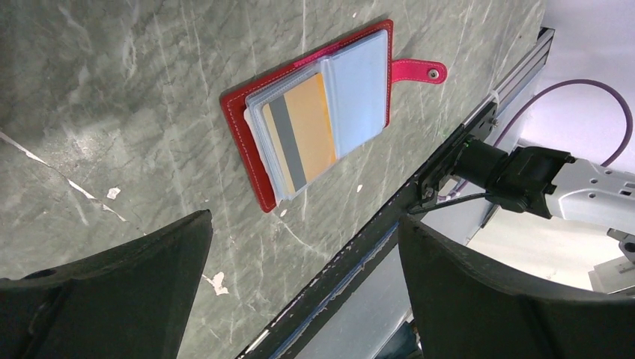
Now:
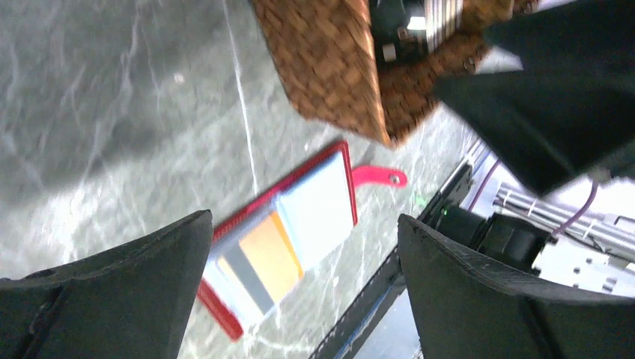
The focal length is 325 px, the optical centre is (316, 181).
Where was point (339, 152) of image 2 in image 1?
[384, 31]
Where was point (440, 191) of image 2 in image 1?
[463, 125]
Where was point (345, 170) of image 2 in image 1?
[387, 56]
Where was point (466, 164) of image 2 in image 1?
[492, 101]
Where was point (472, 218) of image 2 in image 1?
[494, 152]
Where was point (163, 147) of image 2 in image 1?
out of view
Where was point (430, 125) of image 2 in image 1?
[467, 39]
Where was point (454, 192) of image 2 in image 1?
[477, 128]
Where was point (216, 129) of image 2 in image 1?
out of view
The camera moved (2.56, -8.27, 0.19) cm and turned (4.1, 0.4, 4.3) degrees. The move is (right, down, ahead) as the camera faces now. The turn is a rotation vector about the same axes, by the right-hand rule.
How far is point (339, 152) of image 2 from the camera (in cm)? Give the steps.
Match in image 1: (384, 31)
Lens distortion: small
Without the rotation = (384, 31) rotated by (-4.1, -0.4, -4.3) degrees = (369, 54)
Shift in y = 54 - 152 = -98 px
Pixels from centre = 54 - 181 = -127 px
Depth = (focal length · move down - pixels from centre · move ahead) / shift = (325 · (-8.27) - (-127) · 0.19) / (-98) = (-2687.75 - (-24.13)) / (-98) = -2663.62 / (-98) = 27.2 cm
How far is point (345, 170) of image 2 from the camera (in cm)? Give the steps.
Match in image 1: (387, 56)
Lens distortion: small
Without the rotation = (387, 56) rotated by (-4.1, -0.4, -4.3) degrees = (374, 77)
Shift in y = 77 - 170 = -93 px
Pixels from centre = 77 - 181 = -104 px
Depth = (focal length · move down - pixels from centre · move ahead) / shift = (325 · (-8.27) - (-104) · 0.19) / (-93) = (-2687.75 - (-19.76)) / (-93) = -2667.99 / (-93) = 28.7 cm
